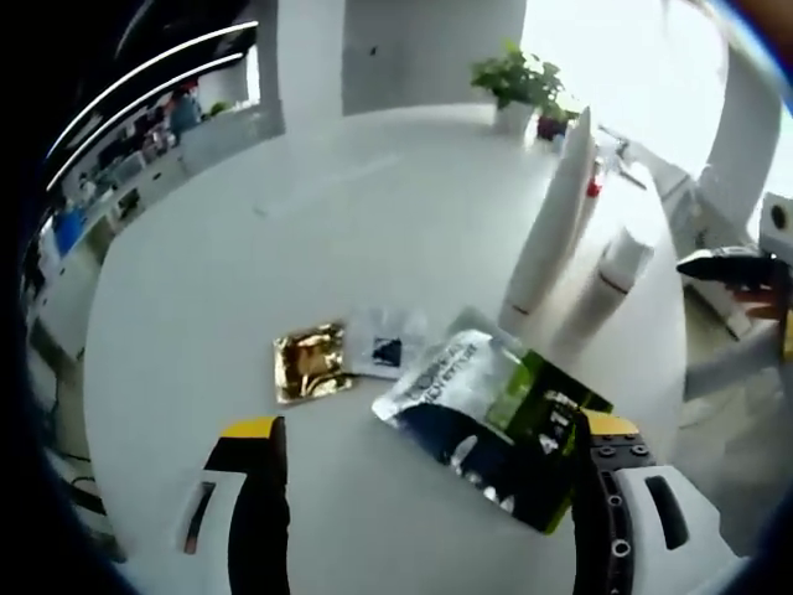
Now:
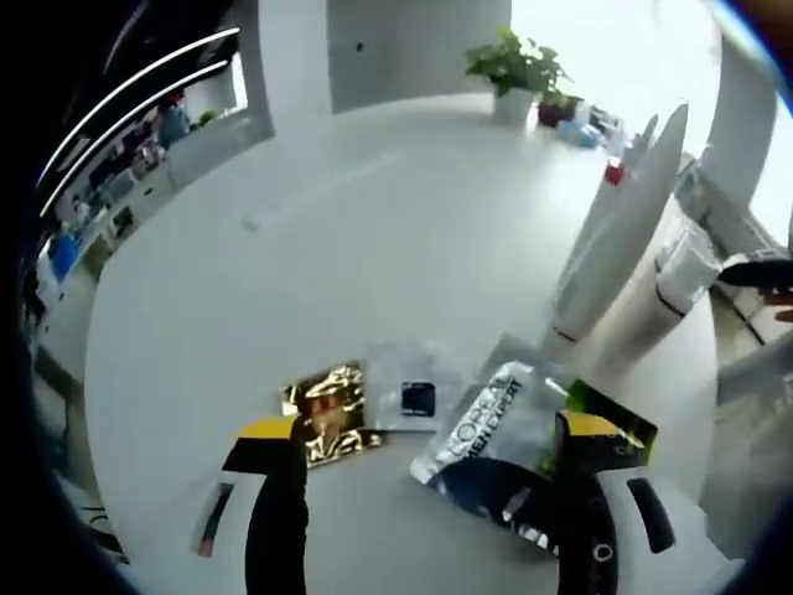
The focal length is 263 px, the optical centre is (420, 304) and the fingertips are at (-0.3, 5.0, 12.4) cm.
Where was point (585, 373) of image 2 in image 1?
[539, 346]
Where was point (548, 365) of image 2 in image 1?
[502, 335]
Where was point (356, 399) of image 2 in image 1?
[336, 350]
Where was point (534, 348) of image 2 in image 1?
[492, 320]
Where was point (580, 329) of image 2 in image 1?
[529, 303]
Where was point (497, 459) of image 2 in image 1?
[448, 407]
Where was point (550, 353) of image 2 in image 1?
[505, 325]
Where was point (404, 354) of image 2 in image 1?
[380, 317]
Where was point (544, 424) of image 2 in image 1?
[495, 383]
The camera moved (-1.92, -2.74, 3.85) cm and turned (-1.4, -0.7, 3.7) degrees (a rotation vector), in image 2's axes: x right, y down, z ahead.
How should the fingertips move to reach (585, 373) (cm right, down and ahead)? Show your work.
Match in image 1: (539, 346)
Lens distortion: too large to triangulate
Depth: about 16.6 cm
Right of the camera: about 12.5 cm
Down from the camera: about 5.2 cm
From the fingertips = (right, down, depth) - fingertips = (12.5, 5.2, 16.6) - (-0.3, 5.0, 12.4) = (12.8, 0.2, 4.2) cm
Is that point where the fingertips would close? no
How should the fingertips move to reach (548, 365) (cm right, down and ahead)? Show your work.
Match in image 1: (502, 335)
Lens distortion: too large to triangulate
Depth: about 17.1 cm
Right of the camera: about 9.2 cm
Down from the camera: about 4.4 cm
From the fingertips = (right, down, depth) - fingertips = (9.2, 4.4, 17.1) - (-0.3, 5.0, 12.4) = (9.5, -0.6, 4.7) cm
Is that point where the fingertips would close? no
